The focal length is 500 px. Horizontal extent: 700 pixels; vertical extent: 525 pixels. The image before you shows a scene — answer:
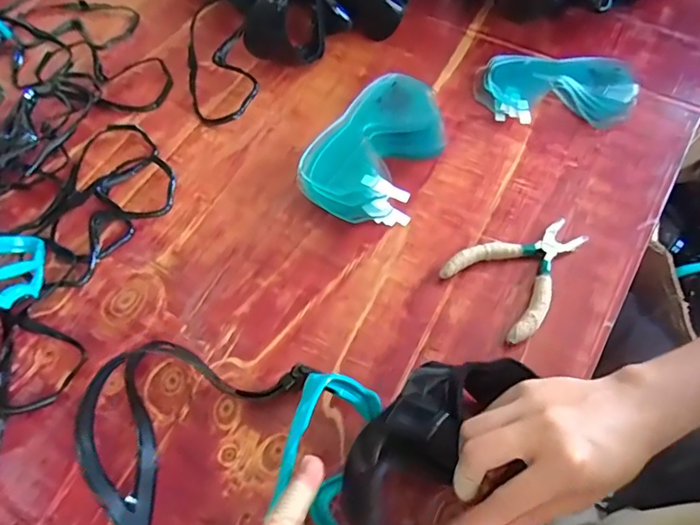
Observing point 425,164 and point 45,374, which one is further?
point 425,164

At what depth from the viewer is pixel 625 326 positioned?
1.866 feet

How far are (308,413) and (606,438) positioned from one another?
183 millimetres

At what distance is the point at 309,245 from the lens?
476mm

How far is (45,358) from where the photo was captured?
441 millimetres

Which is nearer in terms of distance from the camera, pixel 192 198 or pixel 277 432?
pixel 277 432

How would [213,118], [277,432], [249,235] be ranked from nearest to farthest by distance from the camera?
[277,432] → [249,235] → [213,118]

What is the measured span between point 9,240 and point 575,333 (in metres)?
0.506

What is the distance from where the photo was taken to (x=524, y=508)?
11.21 inches

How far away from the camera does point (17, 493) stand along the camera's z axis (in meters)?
0.386

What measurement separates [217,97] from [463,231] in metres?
0.327

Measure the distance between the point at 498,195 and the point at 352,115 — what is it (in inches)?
6.41

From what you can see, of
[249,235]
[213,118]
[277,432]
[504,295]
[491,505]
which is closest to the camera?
[491,505]

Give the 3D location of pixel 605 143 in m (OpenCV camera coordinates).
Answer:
(0.266, -0.124, 0.511)

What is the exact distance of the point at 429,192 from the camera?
0.498 metres

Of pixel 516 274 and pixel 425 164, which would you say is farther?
pixel 425 164

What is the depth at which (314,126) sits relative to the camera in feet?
1.840

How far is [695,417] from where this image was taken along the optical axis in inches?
12.22

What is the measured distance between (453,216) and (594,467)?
0.262 meters

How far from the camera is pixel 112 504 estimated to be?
14.02 inches

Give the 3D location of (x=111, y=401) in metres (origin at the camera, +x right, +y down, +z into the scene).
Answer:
(-0.195, 0.114, 0.418)

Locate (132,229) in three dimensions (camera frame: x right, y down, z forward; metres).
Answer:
(-0.211, -0.032, 0.496)

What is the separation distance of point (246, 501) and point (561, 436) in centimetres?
23.1
